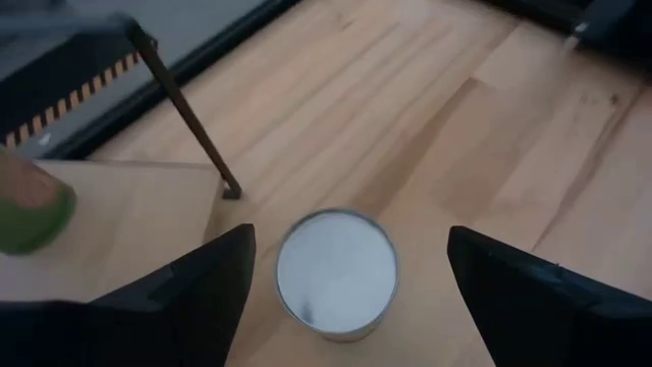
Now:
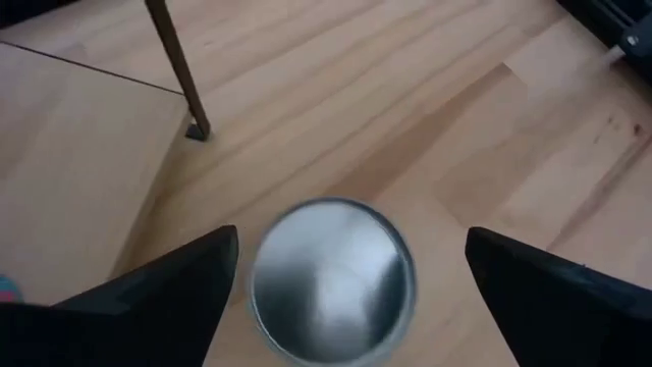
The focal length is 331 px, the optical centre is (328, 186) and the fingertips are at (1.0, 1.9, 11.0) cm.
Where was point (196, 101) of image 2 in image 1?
[225, 170]
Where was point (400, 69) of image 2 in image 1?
[382, 106]
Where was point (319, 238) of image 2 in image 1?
[325, 248]
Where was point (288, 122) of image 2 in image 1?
[300, 170]
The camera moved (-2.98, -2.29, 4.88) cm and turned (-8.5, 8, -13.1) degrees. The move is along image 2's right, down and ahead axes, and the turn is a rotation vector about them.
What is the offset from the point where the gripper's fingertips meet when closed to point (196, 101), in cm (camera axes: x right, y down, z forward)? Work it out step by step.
Match in image 1: (225, 170)
Lens distortion: small
Corrected for the turn = (225, 170) rotated by (8.5, -8, 13.1) degrees = (182, 88)
Shift in x = 182 - 196 = -14 px
Pixels from centre = 182 - 328 = -146 px
Depth = (focal length * move right - pixels from centre * move ahead) / shift = (331 * (-2.98) - (-146) * 4.88) / (-14) = (-986.38 - (-712.48)) / (-14) = -273.9 / (-14) = 19.6 cm
Right of the camera = (x - centre x) * depth / focal length = (196 - 328) * 19.6 / 331 = -7.8 cm
Down from the camera = (y - centre y) * depth / focal length = (101 - 186) * 19.6 / 331 = -5.0 cm
Offset = (right, down, depth) - fingertips = (-7.8, -5.0, 19.6) - (1.0, 1.9, 11.0) = (-8.8, -6.9, 8.6) cm
Is that point where the fingertips would close? no
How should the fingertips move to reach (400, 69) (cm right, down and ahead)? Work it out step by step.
Match in image 1: (382, 106)
Lens distortion: small
Corrected for the turn = (382, 106) rotated by (8.5, -8, 13.1) degrees = (360, 64)
Shift in x = 360 - 400 = -40 px
Pixels from centre = 360 - 328 = 32 px
Depth = (focal length * move right - pixels from centre * move ahead) / shift = (331 * (-2.98) - 32 * 4.88) / (-40) = (-986.38 - 156.16) / (-40) = -1142.54 / (-40) = 28.6 cm
Right of the camera = (x - centre x) * depth / focal length = (400 - 328) * 28.6 / 331 = 6.2 cm
Down from the camera = (y - centre y) * depth / focal length = (69 - 186) * 28.6 / 331 = -10.1 cm
Offset = (right, down, depth) - fingertips = (6.2, -10.1, 28.6) - (1.0, 1.9, 11.0) = (5.2, -12.0, 17.6) cm
Is that point where the fingertips would close? no
